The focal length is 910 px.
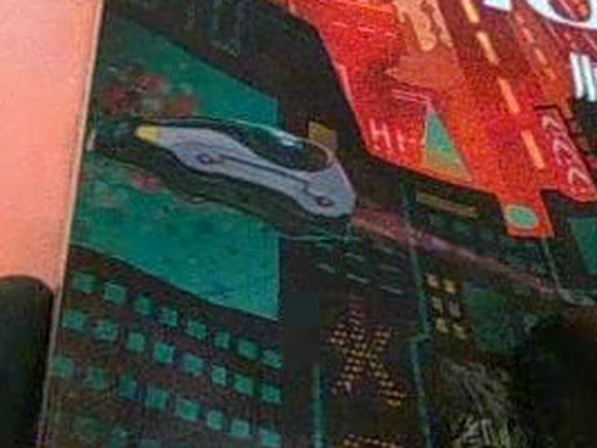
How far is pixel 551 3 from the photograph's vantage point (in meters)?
0.143

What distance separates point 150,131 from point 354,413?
40 mm

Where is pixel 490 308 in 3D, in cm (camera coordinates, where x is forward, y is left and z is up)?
(10.7, -2.2, -1.0)

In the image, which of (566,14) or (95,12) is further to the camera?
(566,14)

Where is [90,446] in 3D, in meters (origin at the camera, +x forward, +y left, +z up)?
(0.079, 0.018, -0.020)

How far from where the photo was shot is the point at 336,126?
11.7cm

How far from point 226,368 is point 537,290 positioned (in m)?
0.042

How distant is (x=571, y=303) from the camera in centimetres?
11.2

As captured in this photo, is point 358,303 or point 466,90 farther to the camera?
point 466,90

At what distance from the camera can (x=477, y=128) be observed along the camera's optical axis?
125mm

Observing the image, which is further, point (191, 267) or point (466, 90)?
point (466, 90)

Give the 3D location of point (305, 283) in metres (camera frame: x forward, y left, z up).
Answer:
(0.100, -0.001, -0.007)

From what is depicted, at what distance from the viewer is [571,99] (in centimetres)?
13.3

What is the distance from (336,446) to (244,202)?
31 mm

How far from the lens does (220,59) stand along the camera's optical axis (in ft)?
0.384

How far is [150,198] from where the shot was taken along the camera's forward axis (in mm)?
100

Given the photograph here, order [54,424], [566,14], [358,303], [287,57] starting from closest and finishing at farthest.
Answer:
[54,424], [358,303], [287,57], [566,14]

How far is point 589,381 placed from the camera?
8.5cm

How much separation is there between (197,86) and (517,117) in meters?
0.045

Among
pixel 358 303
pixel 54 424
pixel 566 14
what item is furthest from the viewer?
pixel 566 14

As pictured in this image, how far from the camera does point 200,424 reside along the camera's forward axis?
85mm

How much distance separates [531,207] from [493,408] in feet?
0.108

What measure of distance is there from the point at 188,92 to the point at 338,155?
2.0 centimetres
